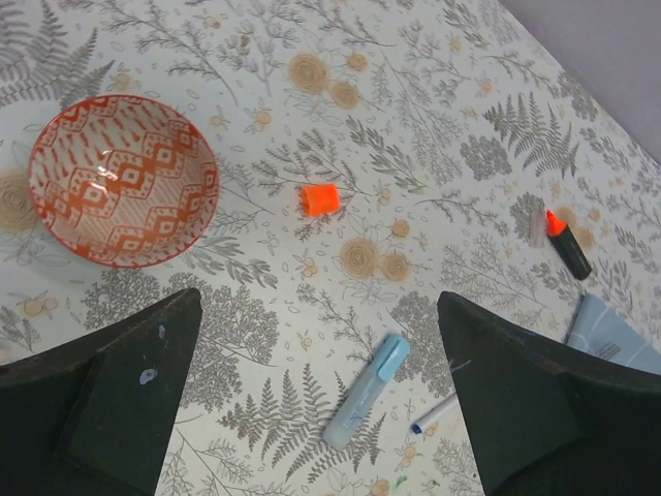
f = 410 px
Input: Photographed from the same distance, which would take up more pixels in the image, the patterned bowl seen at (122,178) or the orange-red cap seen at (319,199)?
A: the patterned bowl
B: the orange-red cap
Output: A: the patterned bowl
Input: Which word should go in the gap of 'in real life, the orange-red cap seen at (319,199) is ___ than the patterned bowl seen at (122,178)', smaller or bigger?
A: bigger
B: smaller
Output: B: smaller
